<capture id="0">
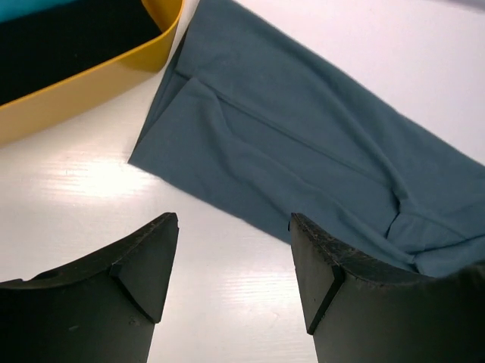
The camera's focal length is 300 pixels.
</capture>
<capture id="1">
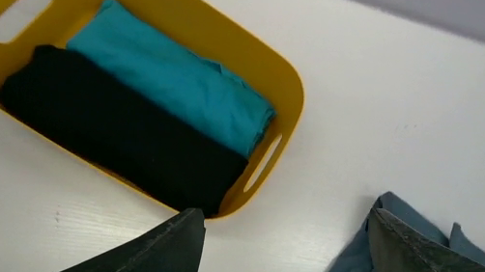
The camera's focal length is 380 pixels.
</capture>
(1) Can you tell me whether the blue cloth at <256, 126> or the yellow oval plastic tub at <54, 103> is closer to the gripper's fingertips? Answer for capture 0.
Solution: the yellow oval plastic tub
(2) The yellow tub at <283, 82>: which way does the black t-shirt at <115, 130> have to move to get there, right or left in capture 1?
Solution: right
